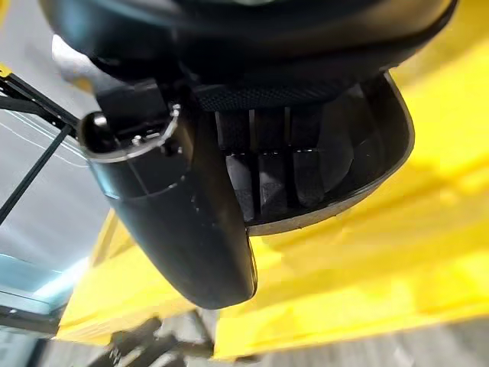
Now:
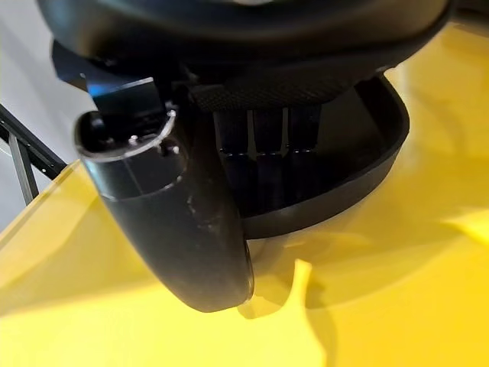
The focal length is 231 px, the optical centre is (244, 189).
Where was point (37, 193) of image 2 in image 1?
hidden
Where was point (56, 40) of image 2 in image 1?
on the gripper
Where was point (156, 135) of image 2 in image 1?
on the gripper
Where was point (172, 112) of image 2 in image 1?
on the gripper
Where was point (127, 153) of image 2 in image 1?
on the gripper
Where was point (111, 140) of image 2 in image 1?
on the gripper
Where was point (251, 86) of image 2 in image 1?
on the gripper
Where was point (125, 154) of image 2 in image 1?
on the gripper
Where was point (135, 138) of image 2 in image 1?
on the gripper
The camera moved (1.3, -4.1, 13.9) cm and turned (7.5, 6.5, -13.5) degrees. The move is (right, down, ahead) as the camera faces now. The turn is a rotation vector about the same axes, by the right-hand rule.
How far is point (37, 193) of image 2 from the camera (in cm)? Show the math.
Match in image 1: hidden, so can't triangulate
Depth ~ 51.9 cm
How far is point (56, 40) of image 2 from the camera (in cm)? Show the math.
Match in image 1: it moves with the camera, so can't triangulate
Depth ~ 5.2 cm
